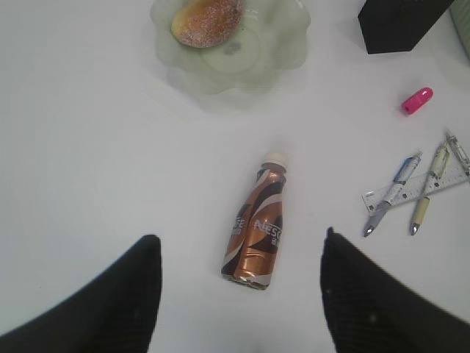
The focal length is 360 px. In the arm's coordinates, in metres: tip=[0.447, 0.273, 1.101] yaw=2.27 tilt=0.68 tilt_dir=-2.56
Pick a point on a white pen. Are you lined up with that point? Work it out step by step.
White pen: pixel (410, 165)
Going straight down, the gripper lands at: (212, 275)
Error right in the image ≈ 0.266 m
Error up in the image ≈ 0.146 m
Image right, in the arm's axes = (cos(yaw), sin(yaw)) = (cos(2.27), sin(2.27)) = (-0.644, 0.765)
Image up, in the arm's axes = (-sin(yaw), cos(yaw)) = (-0.765, -0.644)
Move = error right × image right + error up × image up = 0.266 × (-0.644, 0.765) + 0.146 × (-0.765, -0.644) = (-0.283, 0.109) m
Goal = tip + move = (0.447, 0.273) + (-0.283, 0.109) = (0.164, 0.382) m
Length of the move = √((-0.283)² + 0.109²) = 0.303 m
Lined up (within 0.02 m)? 0.303 ≥ 0.02, so no
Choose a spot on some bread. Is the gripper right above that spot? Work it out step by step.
Bread: pixel (204, 23)
Going straight down, the gripper lands at: (212, 275)
Error right in the image ≈ -0.021 m
Error up in the image ≈ 0.322 m
Image right, in the arm's axes = (cos(yaw), sin(yaw)) = (cos(2.27), sin(2.27)) = (-0.644, 0.765)
Image up, in the arm's axes = (-sin(yaw), cos(yaw)) = (-0.765, -0.644)
Move = error right × image right + error up × image up = -0.021 × (-0.644, 0.765) + 0.322 × (-0.765, -0.644) = (-0.233, -0.223) m
Goal = tip + move = (0.447, 0.273) + (-0.233, -0.223) = (0.214, 0.050) m
Length of the move = √((-0.233)² + (-0.223)²) = 0.323 m
Lined up (within 0.02 m)? 0.323 ≥ 0.02, so no
